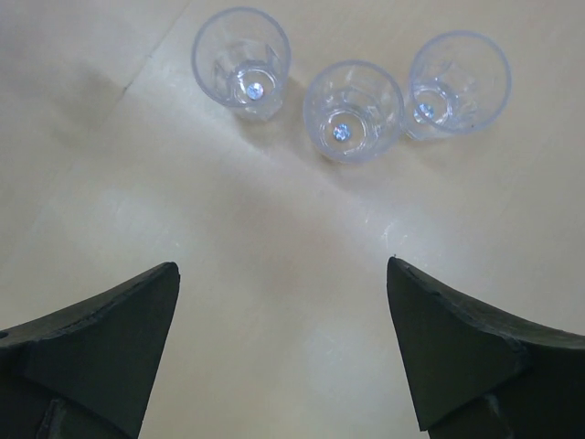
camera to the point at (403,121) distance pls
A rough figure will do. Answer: about 29 cm
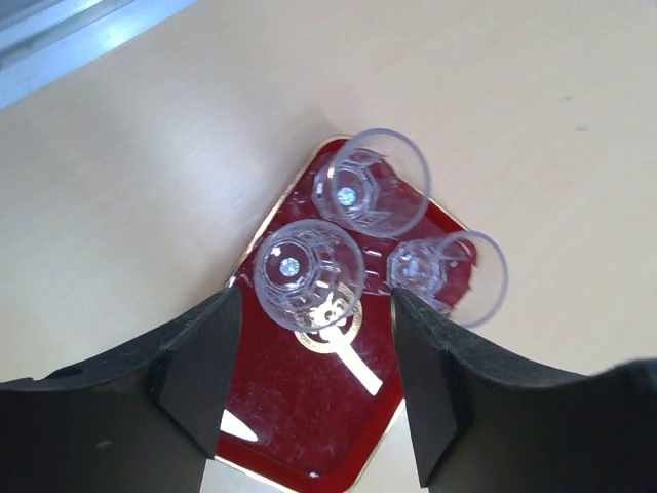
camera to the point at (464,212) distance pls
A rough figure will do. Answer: about 34 cm
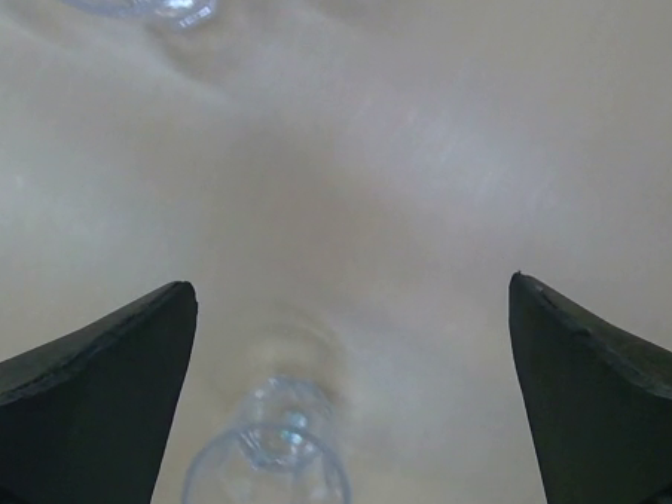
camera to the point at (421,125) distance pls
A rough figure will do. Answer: about 27 cm
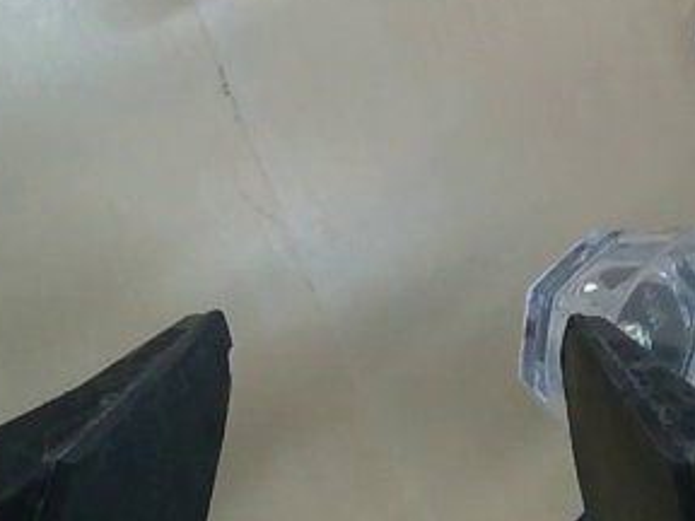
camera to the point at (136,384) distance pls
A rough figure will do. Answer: about 11 cm
